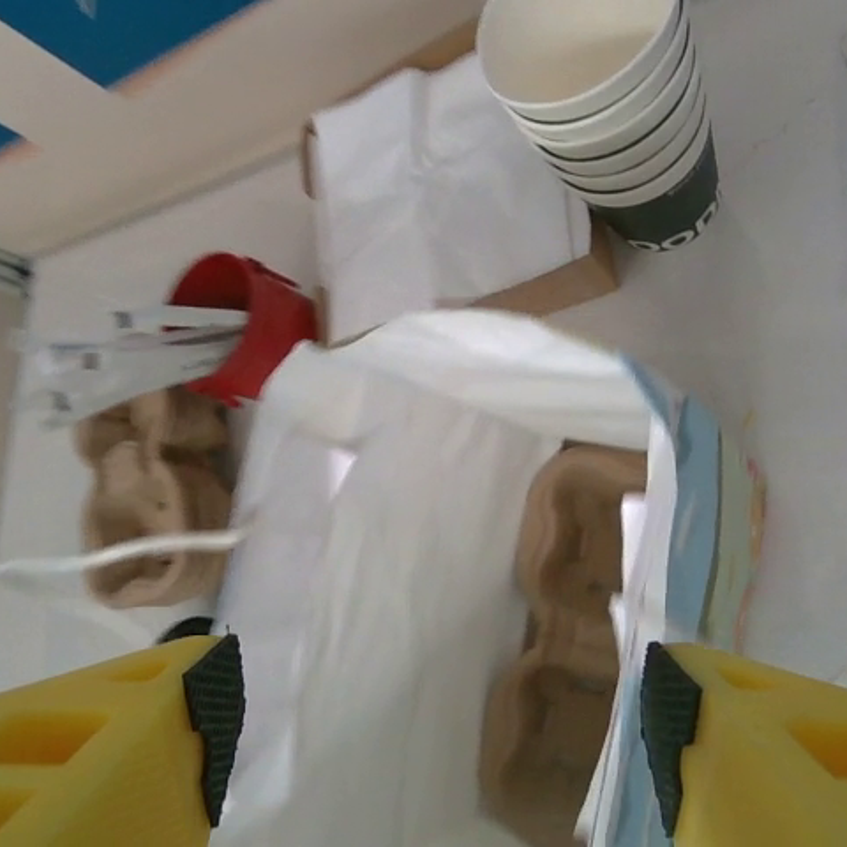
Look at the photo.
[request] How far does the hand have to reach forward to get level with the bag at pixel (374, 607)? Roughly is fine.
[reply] The approach depth from the fingertips to the bag is about 16 centimeters.
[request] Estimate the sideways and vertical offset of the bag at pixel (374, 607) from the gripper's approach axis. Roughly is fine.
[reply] The alignment correction needed for the bag at pixel (374, 607) in the gripper's own frame is 3 centimeters left and 13 centimeters down.
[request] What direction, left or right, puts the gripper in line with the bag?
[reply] Horizontally, the bag is offset from the gripper to the left.
